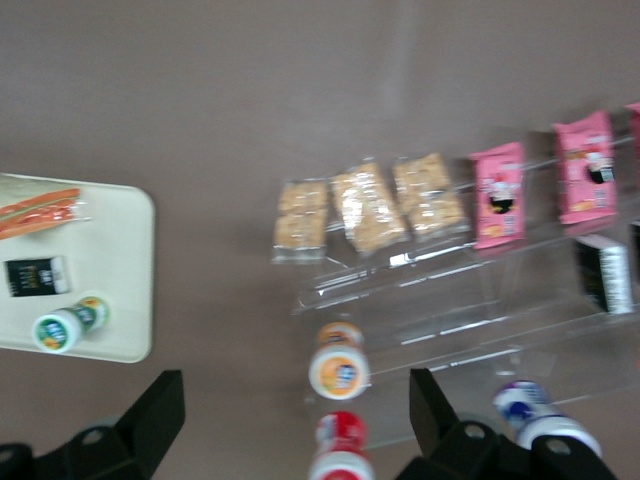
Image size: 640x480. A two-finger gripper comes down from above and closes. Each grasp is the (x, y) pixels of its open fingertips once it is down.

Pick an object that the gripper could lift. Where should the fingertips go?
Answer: [[55, 301], [84, 348]]

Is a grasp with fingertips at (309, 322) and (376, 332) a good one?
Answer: No

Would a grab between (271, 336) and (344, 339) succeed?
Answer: No

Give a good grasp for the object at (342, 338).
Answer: [[302, 361], [375, 365]]

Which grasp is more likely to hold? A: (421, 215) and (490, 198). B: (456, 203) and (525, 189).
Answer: B

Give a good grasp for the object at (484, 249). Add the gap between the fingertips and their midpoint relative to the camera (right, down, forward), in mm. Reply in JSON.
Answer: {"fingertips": [[455, 201], [526, 196]], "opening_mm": 89, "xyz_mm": [210, -52, 484]}

